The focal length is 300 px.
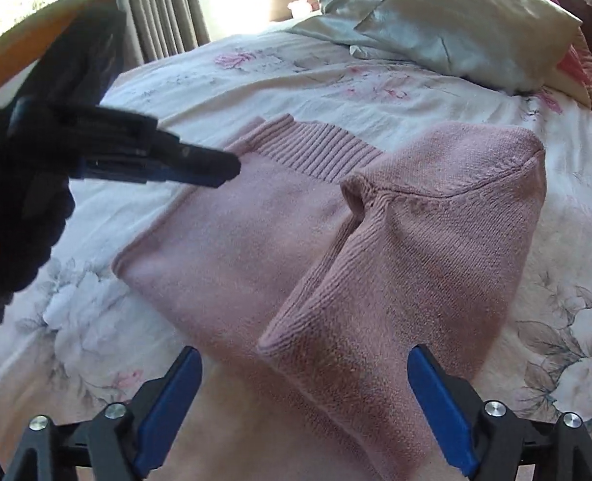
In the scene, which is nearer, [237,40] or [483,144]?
[483,144]

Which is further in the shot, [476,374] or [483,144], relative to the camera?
[483,144]

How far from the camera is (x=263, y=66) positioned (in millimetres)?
555

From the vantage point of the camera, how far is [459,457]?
0.059 m

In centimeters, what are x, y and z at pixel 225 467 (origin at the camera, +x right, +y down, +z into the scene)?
(-4.9, 14.9, 15.5)

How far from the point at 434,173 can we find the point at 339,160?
0.382 ft

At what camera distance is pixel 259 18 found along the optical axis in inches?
54.25

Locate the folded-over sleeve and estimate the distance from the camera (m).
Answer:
(403, 276), 0.157 m

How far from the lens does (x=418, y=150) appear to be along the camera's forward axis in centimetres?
20.4

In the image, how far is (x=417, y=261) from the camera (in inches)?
6.30

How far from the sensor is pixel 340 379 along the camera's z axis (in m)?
0.122

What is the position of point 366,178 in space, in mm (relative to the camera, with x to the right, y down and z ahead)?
(44, -39, 182)

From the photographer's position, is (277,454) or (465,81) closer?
(277,454)

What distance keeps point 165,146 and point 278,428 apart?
0.599 feet

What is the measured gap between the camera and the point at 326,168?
286 millimetres

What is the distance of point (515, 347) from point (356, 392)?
15.2 cm

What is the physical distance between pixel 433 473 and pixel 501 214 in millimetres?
181

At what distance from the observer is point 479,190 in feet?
0.588
